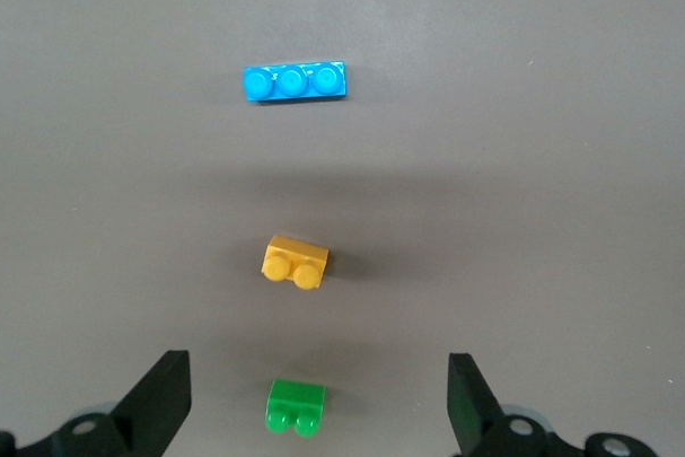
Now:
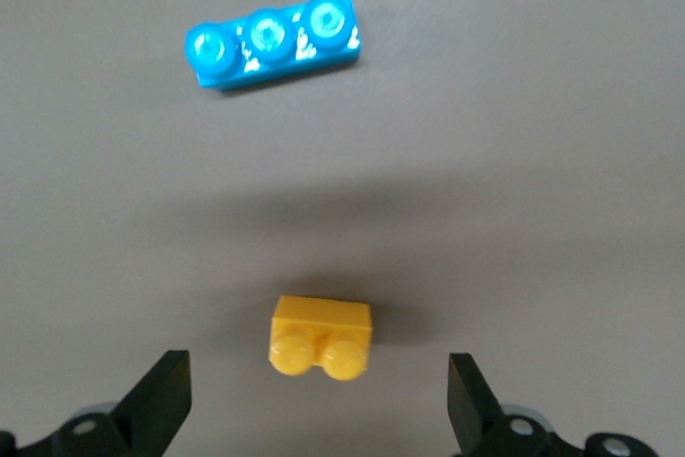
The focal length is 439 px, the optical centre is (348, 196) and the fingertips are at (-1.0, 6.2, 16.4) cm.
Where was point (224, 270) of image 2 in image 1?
[241, 212]
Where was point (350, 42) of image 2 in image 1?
[339, 91]
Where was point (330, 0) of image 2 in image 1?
[330, 67]
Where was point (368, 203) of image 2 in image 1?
[339, 184]
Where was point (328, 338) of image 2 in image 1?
[299, 263]
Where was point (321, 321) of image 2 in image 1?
[296, 252]
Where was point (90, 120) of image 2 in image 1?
[172, 106]
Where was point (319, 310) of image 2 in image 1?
[297, 247]
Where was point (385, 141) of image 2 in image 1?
[355, 148]
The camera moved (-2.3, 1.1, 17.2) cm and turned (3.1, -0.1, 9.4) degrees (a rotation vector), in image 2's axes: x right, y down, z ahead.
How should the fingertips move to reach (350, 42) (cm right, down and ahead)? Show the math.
Same point in image 1: (339, 91)
Lens distortion: small
Corrected for the turn = (339, 91) rotated by (-3.1, 0.1, -9.4) degrees = (325, 118)
Shift in y = 118 - 42 = 76 px
Pixels from centre = 118 - 196 = -78 px
Depth = (focal length * move down - pixels from centre * move ahead) / shift = (439 * 1.1 - (-78) * 17.2) / 76 = (482.9 - (-1341.6)) / 76 = 1824.5 / 76 = 24.0 cm
Right of the camera = (x - centre x) * depth / focal length = (350 - 348) * 24.0 / 439 = 0.1 cm
Down from the camera = (y - centre y) * depth / focal length = (42 - 196) * 24.0 / 439 = -8.4 cm
From the fingertips = (right, down, depth) - fingertips = (0.1, -8.4, 24.0) - (-1.0, 6.2, 16.4) = (1.1, -14.6, 7.6) cm
If I closed now, would that point be between the fingertips? no
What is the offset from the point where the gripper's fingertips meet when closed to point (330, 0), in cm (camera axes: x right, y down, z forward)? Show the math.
Same point in image 1: (330, 67)
Lens distortion: small
Corrected for the turn = (330, 67) rotated by (-3.1, 0.1, -9.4) degrees = (312, 97)
Shift in y = 97 - 0 = 97 px
Pixels from centre = 97 - 196 = -99 px
Depth = (focal length * move down - pixels from centre * move ahead) / shift = (439 * 1.1 - (-99) * 17.2) / 97 = (482.9 - (-1702.8)) / 97 = 2185.7 / 97 = 22.5 cm
Right of the camera = (x - centre x) * depth / focal length = (330 - 348) * 22.5 / 439 = -0.9 cm
Down from the camera = (y - centre y) * depth / focal length = (0 - 196) * 22.5 / 439 = -10.0 cm
From the fingertips = (right, down, depth) - fingertips = (-0.9, -10.0, 22.5) - (-1.0, 6.2, 16.4) = (0.1, -16.2, 6.1) cm
If I closed now, would that point be between the fingertips? no
